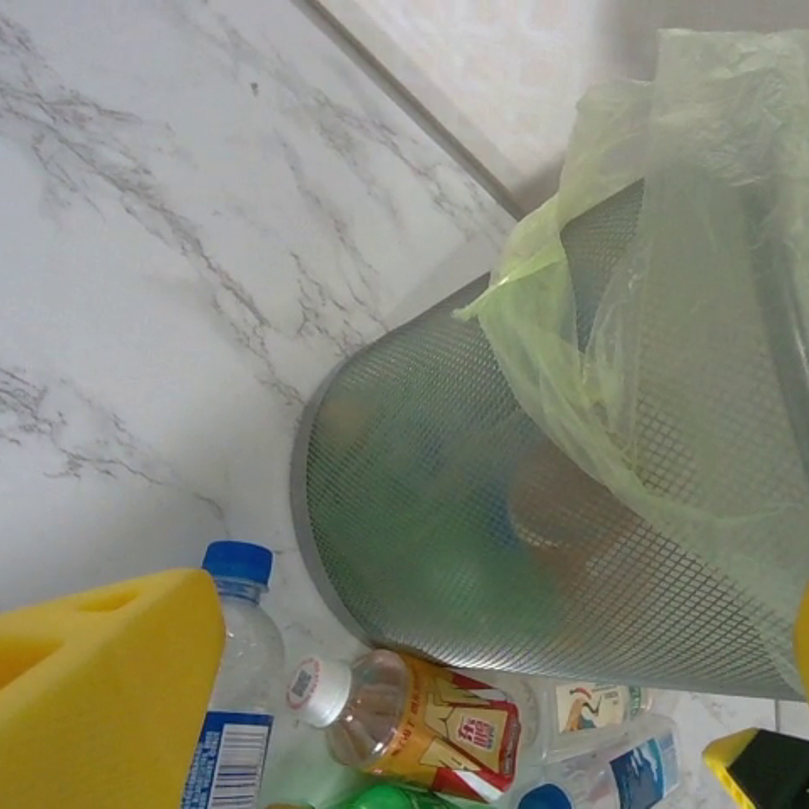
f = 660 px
Along the gripper frame's vertical axis, how far is the bottle seen at (420, 723) from where the gripper points? Give it in cm. Format: JSON Use signs: + is up.
Answer:
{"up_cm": -22.3}
How far ahead, along the approach direction, is the bottle seen at (420, 723) from the gripper fingers? Give it in cm. Format: JSON
Answer:
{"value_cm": 13.3}
Where is the bottle seen at (420, 723) left-right relative to the gripper fingers, and how far? Give it in cm. Format: JSON Use signs: + is right.
Answer:
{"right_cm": -4.3}
